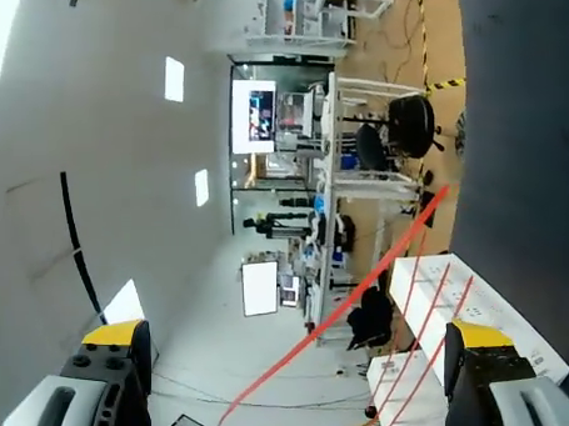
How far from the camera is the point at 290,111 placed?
2102mm

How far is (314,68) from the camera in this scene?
5.05 m

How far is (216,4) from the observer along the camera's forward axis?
3408 mm

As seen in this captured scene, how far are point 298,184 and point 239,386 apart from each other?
4.22m

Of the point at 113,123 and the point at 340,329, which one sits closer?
the point at 113,123

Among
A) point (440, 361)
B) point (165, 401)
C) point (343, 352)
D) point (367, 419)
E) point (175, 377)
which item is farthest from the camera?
point (343, 352)

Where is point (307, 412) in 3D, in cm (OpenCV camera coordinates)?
(19.6, 200.4, 208.0)

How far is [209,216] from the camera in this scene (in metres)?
5.12

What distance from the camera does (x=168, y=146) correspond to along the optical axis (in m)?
3.18

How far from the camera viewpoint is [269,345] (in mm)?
3073

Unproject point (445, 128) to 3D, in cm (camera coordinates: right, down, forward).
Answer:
(106.3, -56.8, 144.8)

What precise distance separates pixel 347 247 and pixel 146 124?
10.749 ft

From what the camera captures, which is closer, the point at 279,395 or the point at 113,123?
the point at 113,123

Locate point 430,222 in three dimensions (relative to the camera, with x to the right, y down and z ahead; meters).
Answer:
(1.056, 0.073, 1.702)

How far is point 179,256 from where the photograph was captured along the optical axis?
3.73m

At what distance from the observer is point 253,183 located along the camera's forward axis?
18.942 feet

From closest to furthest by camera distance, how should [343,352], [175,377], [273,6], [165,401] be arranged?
[165,401] < [175,377] < [343,352] < [273,6]

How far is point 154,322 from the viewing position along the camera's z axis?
2814 millimetres

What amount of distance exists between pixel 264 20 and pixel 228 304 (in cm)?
459.3

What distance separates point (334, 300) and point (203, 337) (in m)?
1.90

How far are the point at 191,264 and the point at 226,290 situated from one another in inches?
29.10

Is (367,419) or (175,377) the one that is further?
(175,377)

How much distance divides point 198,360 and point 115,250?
166.8 cm
